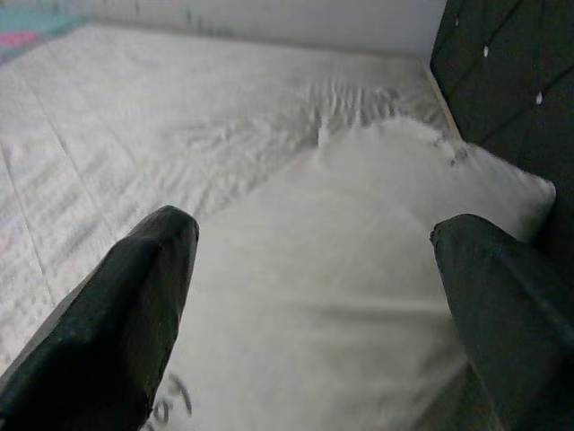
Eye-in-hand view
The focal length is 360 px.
What is the distance between the camera and pixel (x=397, y=237)? Answer: about 351 millimeters
Estimate the camera's range to pixel (x=406, y=321). Answer: about 299 millimeters
How far off is pixel (x=481, y=231) from whoever took this picture? Answer: about 85 millimeters
Can you tell me which is farther away, pixel (x=532, y=312) or pixel (x=152, y=59)? Answer: pixel (x=152, y=59)
Taking 100 millimeters as the threshold, is pixel (x=507, y=417) beyond it from the camera? (yes/no) Answer: no
Camera-to-pixel (x=276, y=168) range? Answer: about 700 millimeters
For the log: distance between pixel (x=481, y=231) and pixel (x=152, y=59)? Answer: about 1161 millimeters
